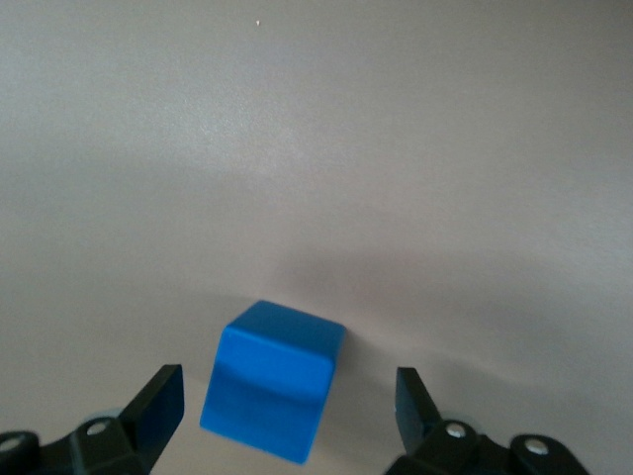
**Depth estimate for pixel column 237, row 101, please.**
198 mm

**From where this photo was taken, how far away is the blue block near column 271, row 394?**
154 mm

**What's the as-the-crow-flies distance from pixel column 342, row 213 to the blue block near column 271, row 394?**
91 mm

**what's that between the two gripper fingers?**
A blue cube.

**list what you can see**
A blue cube, two black gripper fingers with screws, and a plain greyish surface with a tiny pale speck.

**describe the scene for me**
A blue cube sits on a plain, light greyish surface, between the two open black fingers of a gripper at the bottom of the view. Soft shadows fall on the surface to the right of the cube. The rest of the surface is almost empty, apart from a tiny pale speck near the top.

